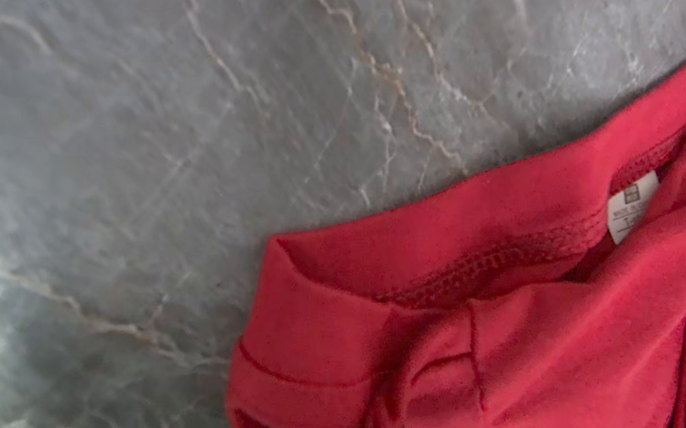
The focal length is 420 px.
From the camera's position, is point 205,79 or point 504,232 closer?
point 205,79

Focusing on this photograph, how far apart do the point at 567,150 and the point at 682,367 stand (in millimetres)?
93

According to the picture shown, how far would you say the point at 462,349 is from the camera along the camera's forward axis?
0.094 m

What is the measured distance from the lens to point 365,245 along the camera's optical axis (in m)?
0.083

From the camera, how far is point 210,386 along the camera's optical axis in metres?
0.080

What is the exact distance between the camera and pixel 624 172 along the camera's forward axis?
0.359ft

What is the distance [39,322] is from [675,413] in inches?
6.97

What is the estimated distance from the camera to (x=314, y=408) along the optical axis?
0.268 feet

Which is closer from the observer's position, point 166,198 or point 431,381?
point 166,198

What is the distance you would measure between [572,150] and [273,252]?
0.232 ft

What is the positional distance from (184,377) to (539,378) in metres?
0.080

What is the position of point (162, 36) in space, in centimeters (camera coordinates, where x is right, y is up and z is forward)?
(-2.6, 2.4, 6.2)

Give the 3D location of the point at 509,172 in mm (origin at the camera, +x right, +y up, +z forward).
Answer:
(37, 9, 92)

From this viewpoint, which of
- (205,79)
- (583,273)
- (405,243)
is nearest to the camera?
(205,79)

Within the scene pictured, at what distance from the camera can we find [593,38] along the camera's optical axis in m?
0.094

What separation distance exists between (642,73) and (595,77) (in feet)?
0.060

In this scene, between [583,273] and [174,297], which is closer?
[174,297]

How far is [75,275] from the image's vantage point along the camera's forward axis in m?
0.066

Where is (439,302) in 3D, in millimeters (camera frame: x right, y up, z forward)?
(22, -18, 92)

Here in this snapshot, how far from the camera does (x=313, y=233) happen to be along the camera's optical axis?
0.079 meters

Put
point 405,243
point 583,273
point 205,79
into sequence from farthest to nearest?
1. point 583,273
2. point 405,243
3. point 205,79

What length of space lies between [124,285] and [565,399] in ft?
0.345

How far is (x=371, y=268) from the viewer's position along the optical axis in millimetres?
85
